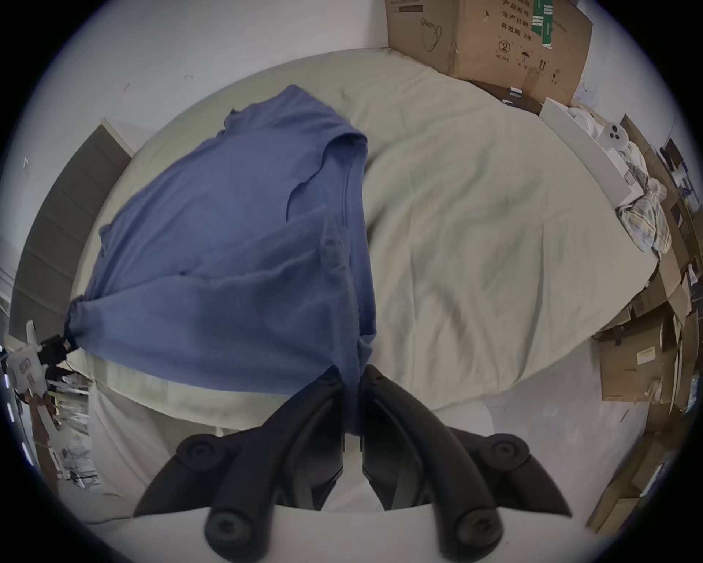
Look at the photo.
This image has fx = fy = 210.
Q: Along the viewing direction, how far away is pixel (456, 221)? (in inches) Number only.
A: 6.3
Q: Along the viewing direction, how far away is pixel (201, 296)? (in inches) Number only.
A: 6.0
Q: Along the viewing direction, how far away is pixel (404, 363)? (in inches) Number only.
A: 5.1
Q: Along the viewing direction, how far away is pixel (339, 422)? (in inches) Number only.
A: 3.1
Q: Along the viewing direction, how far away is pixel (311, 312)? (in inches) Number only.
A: 5.4
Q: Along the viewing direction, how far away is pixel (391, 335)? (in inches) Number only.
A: 5.4
